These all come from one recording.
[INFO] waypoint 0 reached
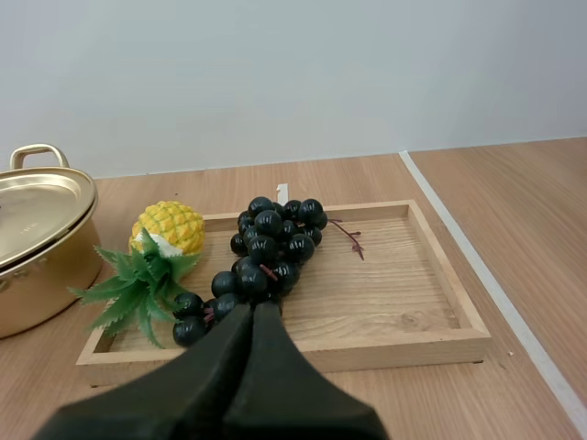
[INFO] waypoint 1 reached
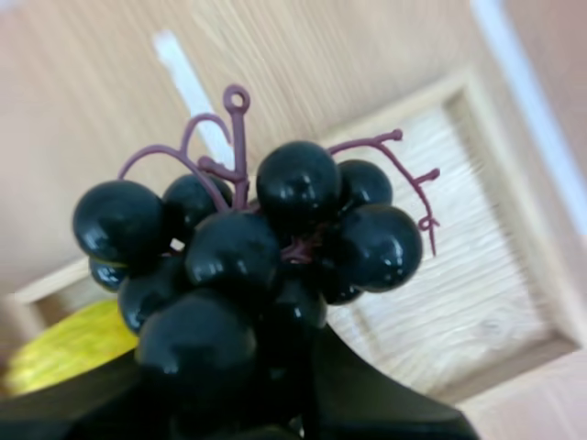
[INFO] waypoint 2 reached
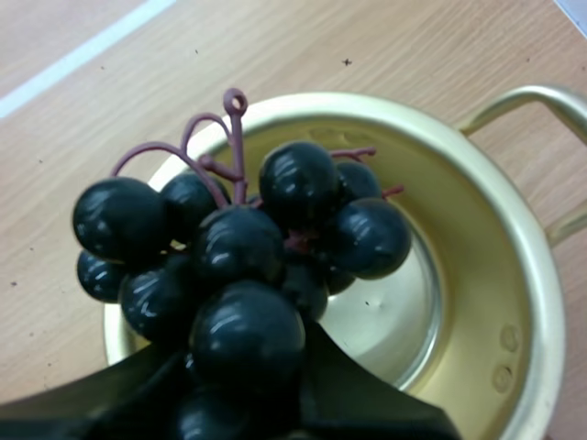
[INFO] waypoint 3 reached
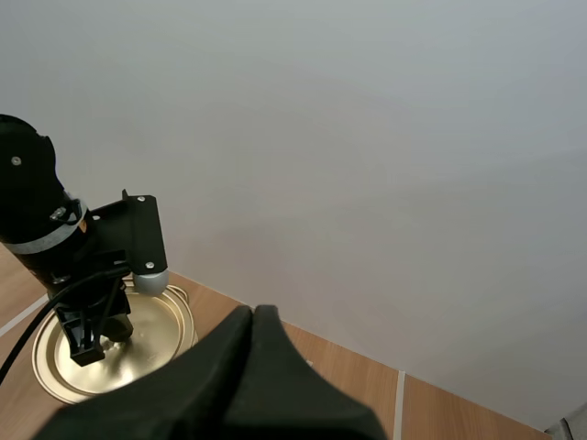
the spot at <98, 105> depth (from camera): 54.6 cm
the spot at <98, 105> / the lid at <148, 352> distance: 38.1 cm
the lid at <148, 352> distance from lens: 43.3 cm
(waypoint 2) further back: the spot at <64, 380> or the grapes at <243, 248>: the spot at <64, 380>
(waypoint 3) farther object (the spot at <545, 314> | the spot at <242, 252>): the spot at <242, 252>
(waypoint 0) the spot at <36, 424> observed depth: 21.8 cm
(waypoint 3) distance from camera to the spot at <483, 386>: 59.6 cm
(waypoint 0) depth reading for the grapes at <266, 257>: 24.7 cm
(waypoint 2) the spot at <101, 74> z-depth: 23.0 cm
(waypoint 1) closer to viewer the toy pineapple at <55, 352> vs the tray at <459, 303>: the toy pineapple
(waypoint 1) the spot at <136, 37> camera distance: 19.6 cm
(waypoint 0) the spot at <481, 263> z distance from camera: 30.2 cm
